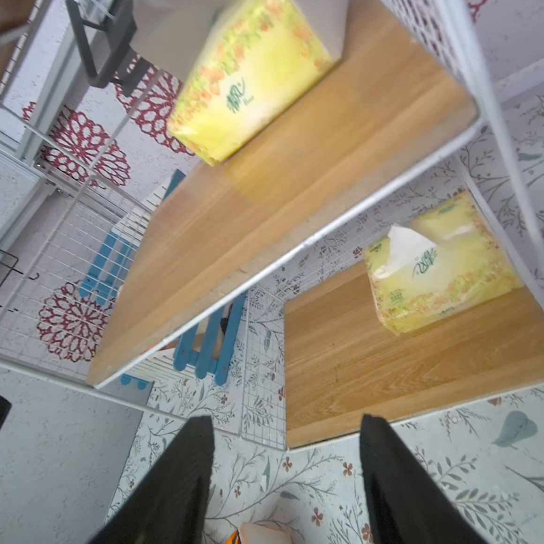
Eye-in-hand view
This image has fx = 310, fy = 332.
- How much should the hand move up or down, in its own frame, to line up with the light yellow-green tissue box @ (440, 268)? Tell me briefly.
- It's 5.0 cm down in the gripper's frame.
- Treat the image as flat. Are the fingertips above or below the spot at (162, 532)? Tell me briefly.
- The fingertips appear above the spot at (162, 532) in the image.
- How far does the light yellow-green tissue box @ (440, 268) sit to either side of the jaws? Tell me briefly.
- That's 14.2 cm to the right.
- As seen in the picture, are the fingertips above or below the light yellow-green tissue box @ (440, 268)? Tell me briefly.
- The fingertips appear below the light yellow-green tissue box @ (440, 268) in the picture.
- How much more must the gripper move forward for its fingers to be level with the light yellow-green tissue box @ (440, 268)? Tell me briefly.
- The light yellow-green tissue box @ (440, 268) is 19.6 cm ahead.
